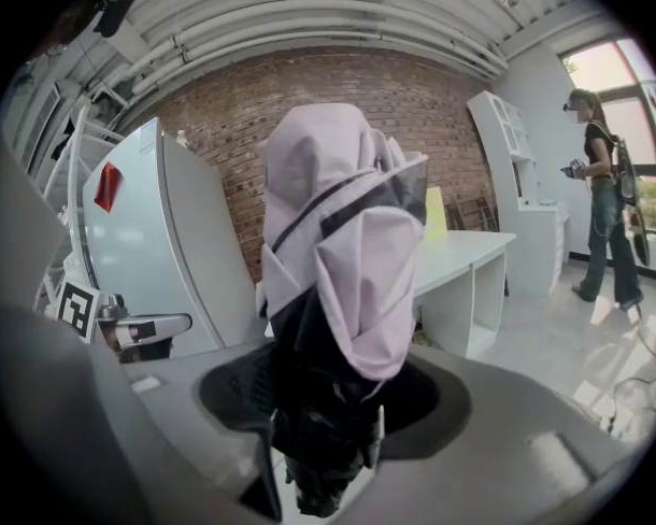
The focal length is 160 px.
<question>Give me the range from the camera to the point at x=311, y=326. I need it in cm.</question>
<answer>About 6.6 cm.</answer>
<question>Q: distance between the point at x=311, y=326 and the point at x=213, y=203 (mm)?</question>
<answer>About 871 mm.</answer>
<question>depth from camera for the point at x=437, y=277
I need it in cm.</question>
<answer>About 49.7 cm.</answer>
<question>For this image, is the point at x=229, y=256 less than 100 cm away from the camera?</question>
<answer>Yes.</answer>
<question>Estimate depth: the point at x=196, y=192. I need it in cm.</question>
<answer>About 52.9 cm.</answer>
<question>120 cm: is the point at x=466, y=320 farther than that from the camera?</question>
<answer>No.</answer>
